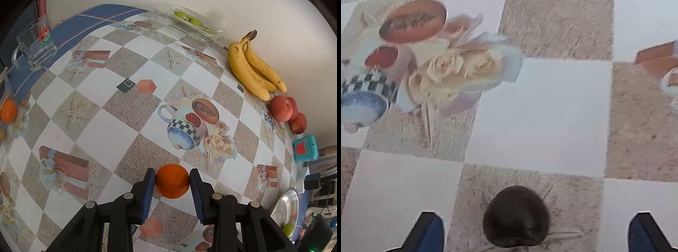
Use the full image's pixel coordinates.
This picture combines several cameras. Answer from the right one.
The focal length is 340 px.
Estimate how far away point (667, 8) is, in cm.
17.5
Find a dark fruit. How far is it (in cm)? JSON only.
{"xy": [516, 216], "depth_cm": 12.4}
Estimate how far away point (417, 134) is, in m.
0.171
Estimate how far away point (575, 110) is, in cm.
15.9
